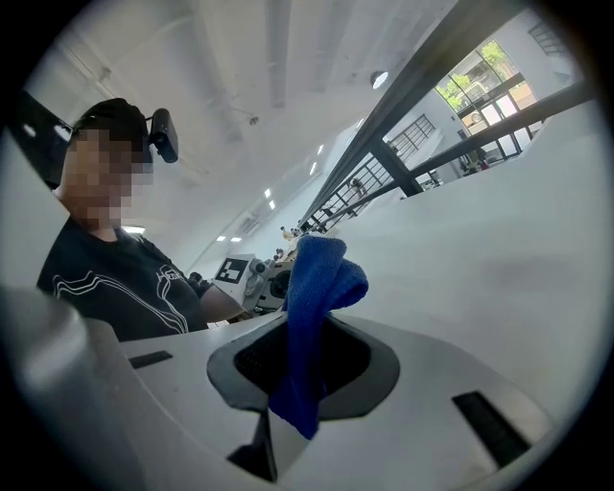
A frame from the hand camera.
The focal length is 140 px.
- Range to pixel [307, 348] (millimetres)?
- approx. 87 millimetres
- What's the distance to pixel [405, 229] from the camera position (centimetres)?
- approx. 28 centimetres
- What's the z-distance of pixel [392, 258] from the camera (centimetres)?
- approx. 24 centimetres
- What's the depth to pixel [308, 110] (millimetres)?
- approx. 3168 millimetres
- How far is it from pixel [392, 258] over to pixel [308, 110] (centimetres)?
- approx. 468 centimetres
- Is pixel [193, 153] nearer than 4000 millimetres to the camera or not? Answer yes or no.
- yes
